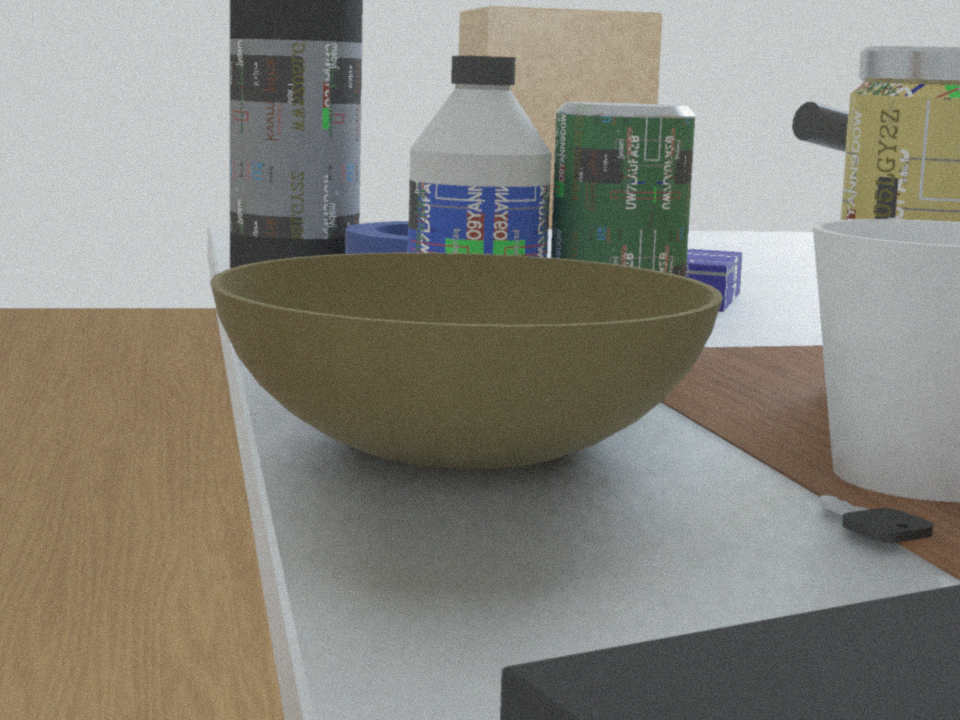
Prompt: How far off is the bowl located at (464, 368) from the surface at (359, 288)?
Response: 0.169m

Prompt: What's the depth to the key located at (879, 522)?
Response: 0.463m

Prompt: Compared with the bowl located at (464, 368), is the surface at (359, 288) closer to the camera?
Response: no

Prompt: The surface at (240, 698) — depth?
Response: 1.952m

